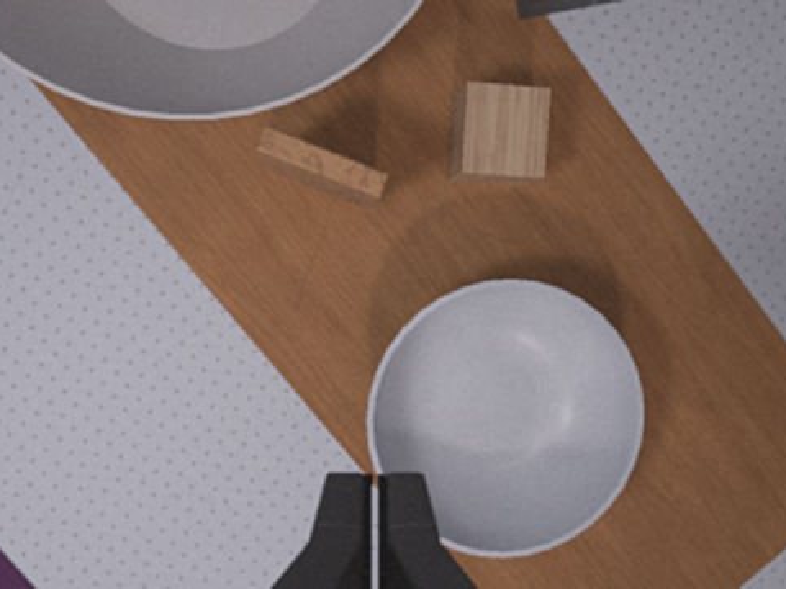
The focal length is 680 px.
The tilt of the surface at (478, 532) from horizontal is 67°.
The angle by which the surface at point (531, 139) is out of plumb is 90°.
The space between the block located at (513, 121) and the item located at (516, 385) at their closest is 52 mm.
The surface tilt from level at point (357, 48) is 63°.
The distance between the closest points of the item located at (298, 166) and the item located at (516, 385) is 58 mm.
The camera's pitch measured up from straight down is 7°.
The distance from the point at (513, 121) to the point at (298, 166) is 116 mm.
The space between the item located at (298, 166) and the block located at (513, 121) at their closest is 41 mm.
